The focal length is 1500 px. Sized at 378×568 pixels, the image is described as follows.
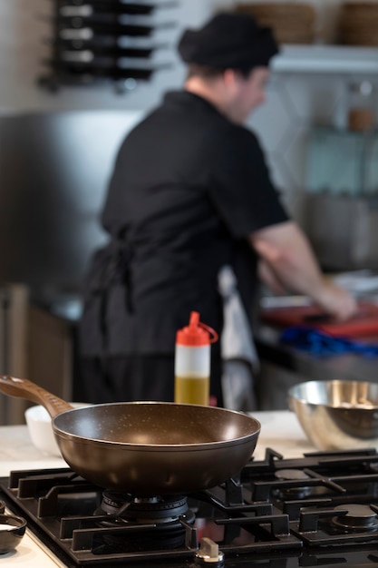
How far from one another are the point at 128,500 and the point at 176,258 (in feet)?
7.24

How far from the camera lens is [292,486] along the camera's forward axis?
1739mm

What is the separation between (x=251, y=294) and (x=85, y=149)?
1099 mm

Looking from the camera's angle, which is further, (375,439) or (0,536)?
(375,439)

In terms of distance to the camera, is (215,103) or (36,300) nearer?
(215,103)

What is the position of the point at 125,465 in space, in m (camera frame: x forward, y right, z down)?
(1.50, -0.06, 0.18)

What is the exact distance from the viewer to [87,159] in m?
4.86

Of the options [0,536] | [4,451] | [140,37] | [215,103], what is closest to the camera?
[0,536]

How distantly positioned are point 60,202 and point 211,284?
118cm

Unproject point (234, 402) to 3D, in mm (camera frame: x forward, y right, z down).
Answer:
(3855, 116, 303)

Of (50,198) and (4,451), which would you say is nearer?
(4,451)

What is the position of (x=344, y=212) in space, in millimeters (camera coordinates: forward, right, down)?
(5229, 539, -247)

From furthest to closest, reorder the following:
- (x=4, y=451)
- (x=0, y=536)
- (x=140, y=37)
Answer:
(x=140, y=37)
(x=4, y=451)
(x=0, y=536)

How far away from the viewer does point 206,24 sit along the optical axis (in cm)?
395

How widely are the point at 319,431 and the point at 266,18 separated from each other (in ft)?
9.85

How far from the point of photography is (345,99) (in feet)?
18.2

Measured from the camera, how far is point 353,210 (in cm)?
512

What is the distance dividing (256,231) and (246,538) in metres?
2.28

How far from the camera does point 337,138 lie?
5.42 metres

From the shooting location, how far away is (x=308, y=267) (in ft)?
13.1

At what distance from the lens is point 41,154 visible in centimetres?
479

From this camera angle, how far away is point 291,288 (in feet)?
13.4

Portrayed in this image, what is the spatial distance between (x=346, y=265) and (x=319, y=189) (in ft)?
1.38
